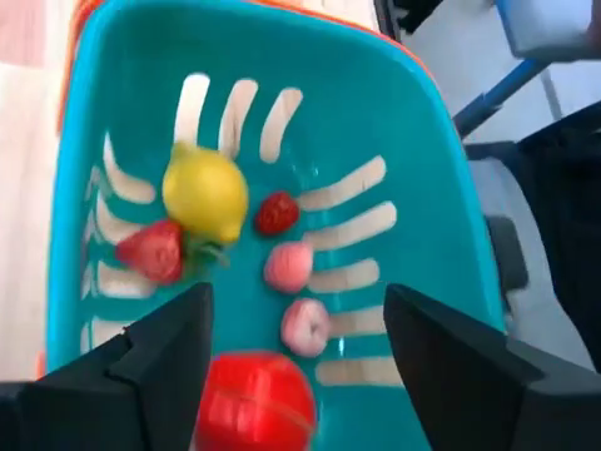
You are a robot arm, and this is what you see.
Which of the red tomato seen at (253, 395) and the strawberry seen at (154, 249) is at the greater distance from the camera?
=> the strawberry
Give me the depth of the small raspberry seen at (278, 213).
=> 9.5 in
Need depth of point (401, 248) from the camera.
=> 8.7 in
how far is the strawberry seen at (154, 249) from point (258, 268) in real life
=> 2.9 in
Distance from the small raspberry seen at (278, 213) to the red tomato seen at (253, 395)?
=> 4.2 in
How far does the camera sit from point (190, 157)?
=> 7.7 in
